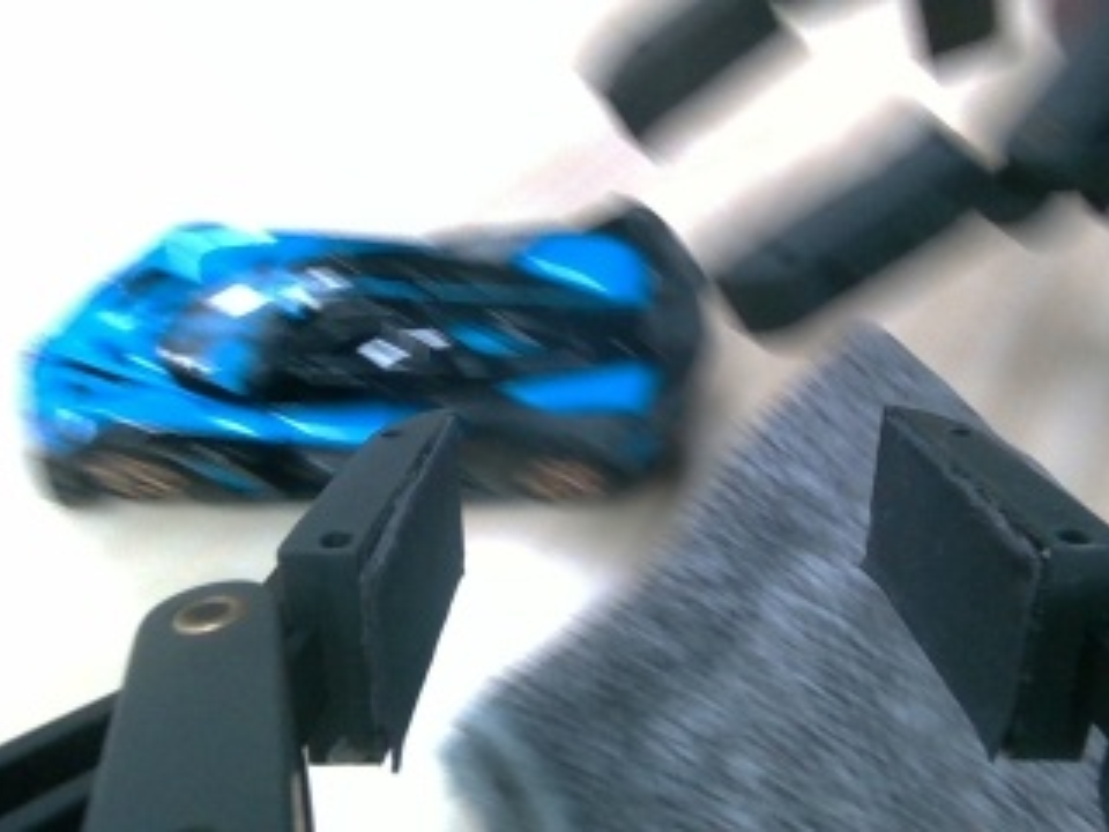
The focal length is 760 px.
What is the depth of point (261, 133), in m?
0.241
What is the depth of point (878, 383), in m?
0.169
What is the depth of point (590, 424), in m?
0.152
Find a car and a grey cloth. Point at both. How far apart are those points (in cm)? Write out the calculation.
Car: at (258, 348), depth ≈ 15.9 cm
Grey cloth: at (736, 705), depth ≈ 14.2 cm
Gap in the image plane ≈ 12.0 cm
Depth gap = 15.9 − 14.2 = 1.7 cm
Distance = √(gap in the image plane² + depth gap²) = √(12.0² + 1.7²) = 12.1 cm
